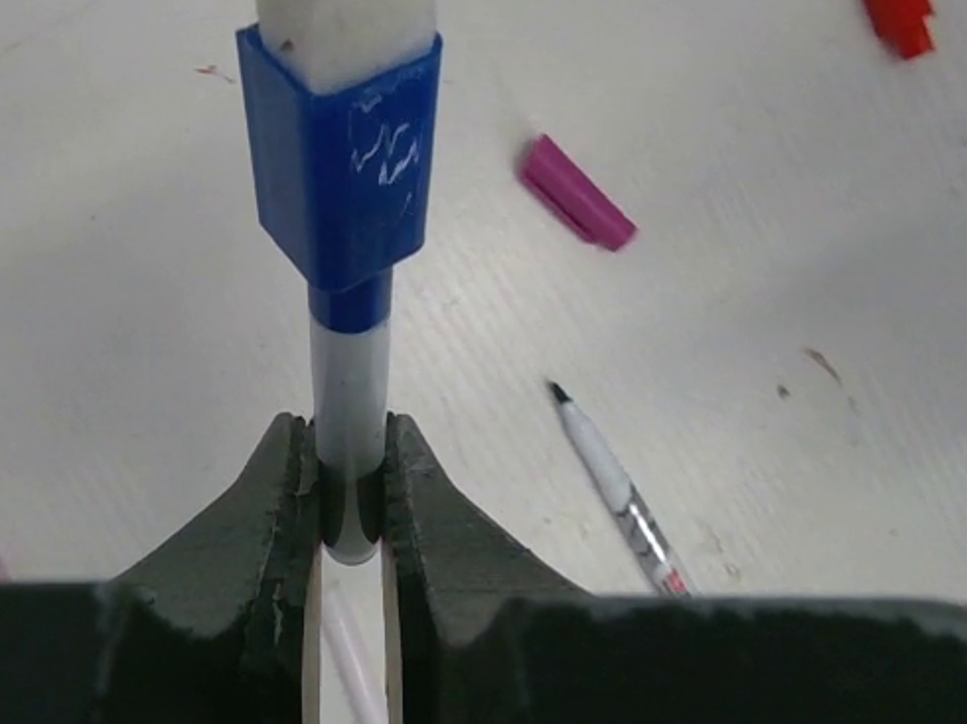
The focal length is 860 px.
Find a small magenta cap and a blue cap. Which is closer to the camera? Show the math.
Small magenta cap: at (549, 174), depth ≈ 26.0 cm
Blue cap: at (340, 144), depth ≈ 7.3 cm
Depths: 7.3 < 26.0
Closer: blue cap
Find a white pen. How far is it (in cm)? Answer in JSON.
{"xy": [660, 569], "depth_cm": 26.8}
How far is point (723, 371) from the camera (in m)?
0.27
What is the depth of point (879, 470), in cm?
27.8
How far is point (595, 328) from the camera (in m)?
0.27
